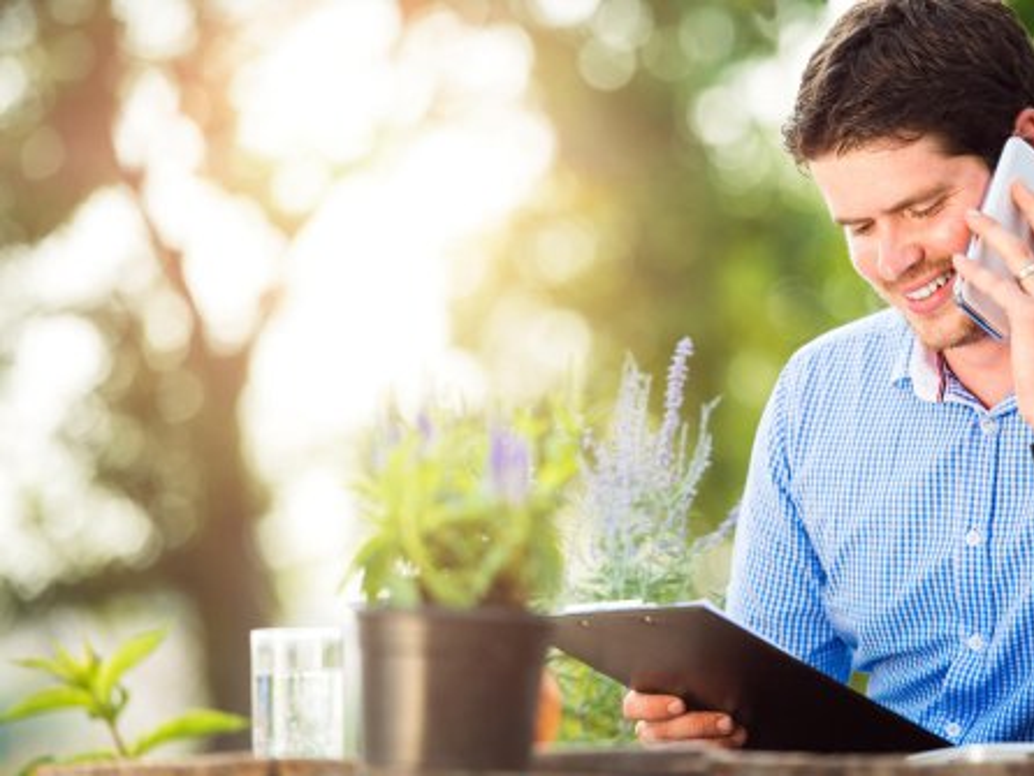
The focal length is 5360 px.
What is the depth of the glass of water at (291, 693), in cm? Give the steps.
Opposite edges: (296, 627), (296, 758)
True span ~ 10.9 cm
Span in pixels = 758 - 627 = 131 px
Distance = focal length * true span / span in pixels = 5360 * 10.9 / 131 = 446.0 cm
